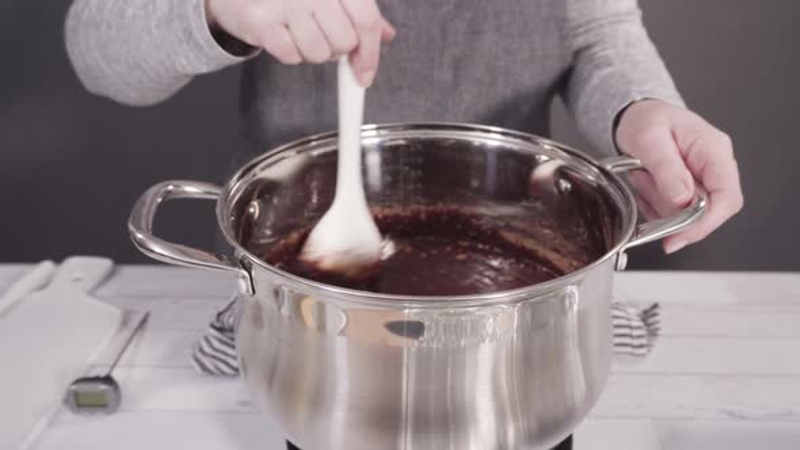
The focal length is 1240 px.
(1) From the camera, how far is the spoon handle at column 349, row 133?
Solution: Estimated at 91.4 cm.
(2) Tell me which of the surface at column 555, row 164 and the pot rim is more distant from the lens.
Solution: The surface at column 555, row 164, by depth.
(3) Which one is deeper in the image, the surface at column 182, row 7 or the surface at column 583, row 323?
Solution: The surface at column 182, row 7 is further.
(4) how far is the pot rim at column 427, row 301 from the spoon handle at column 349, row 133 in real life
Solution: About 23.3 cm.
(5) In this image, is the surface at column 594, row 38 over 220 cm away from the camera? Return a boolean.
Solution: false
